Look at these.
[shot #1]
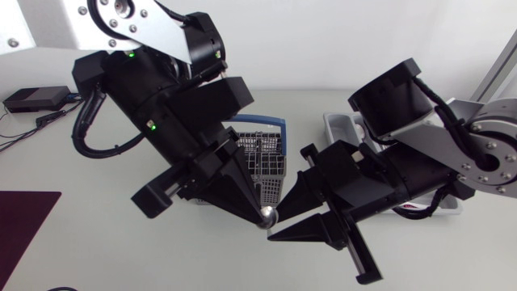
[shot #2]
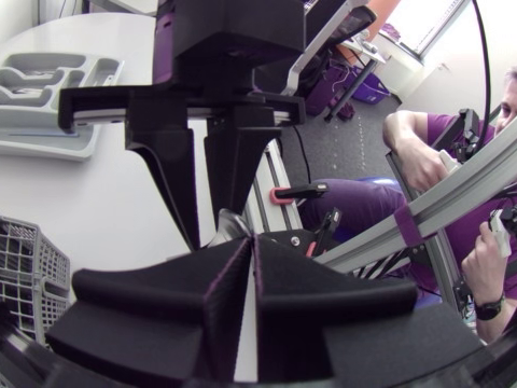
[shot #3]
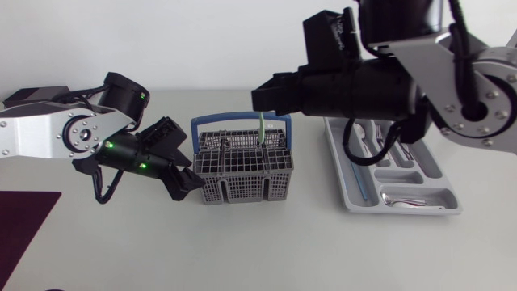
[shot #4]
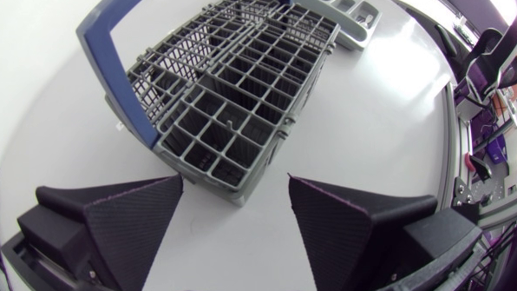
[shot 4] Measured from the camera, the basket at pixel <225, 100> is 5.0 inches away.
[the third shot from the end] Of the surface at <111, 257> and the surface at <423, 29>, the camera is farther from the surface at <423, 29>.
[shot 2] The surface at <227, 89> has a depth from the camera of 4.7 inches.
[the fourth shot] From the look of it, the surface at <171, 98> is 5.0 inches from the camera.
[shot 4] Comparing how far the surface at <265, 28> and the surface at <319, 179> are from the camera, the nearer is the surface at <265, 28>.
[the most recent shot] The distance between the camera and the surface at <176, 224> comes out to 8.1 inches.
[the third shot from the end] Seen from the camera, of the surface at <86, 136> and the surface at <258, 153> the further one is the surface at <86, 136>.
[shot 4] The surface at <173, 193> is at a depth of 3.7 inches.
